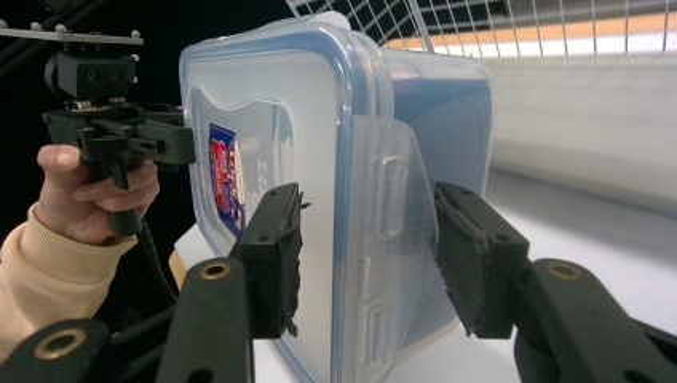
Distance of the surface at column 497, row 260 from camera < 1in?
No

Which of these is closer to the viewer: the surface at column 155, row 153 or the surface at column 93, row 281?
The surface at column 155, row 153

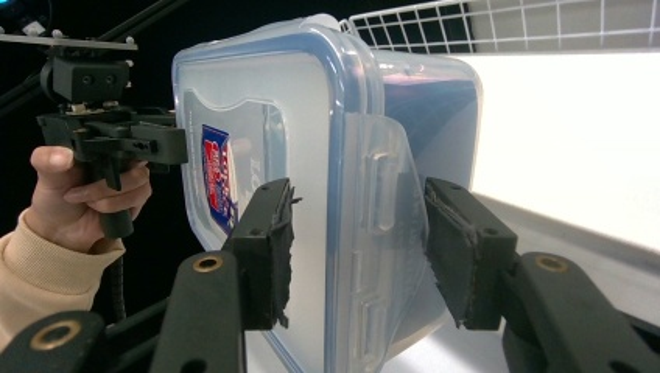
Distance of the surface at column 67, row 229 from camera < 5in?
No

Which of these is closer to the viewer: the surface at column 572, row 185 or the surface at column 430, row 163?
The surface at column 430, row 163

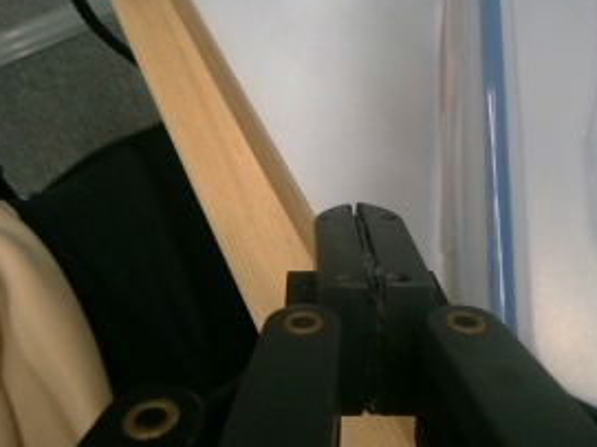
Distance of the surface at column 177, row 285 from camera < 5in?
No

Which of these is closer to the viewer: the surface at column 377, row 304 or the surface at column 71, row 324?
The surface at column 377, row 304

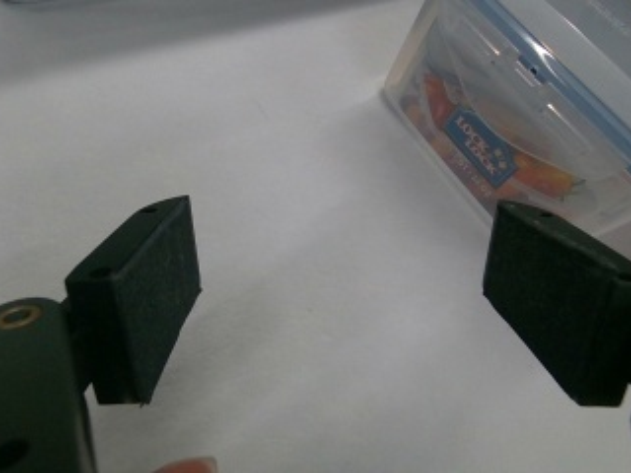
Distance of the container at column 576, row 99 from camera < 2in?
No

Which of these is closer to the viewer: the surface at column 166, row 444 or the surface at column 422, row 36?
The surface at column 166, row 444

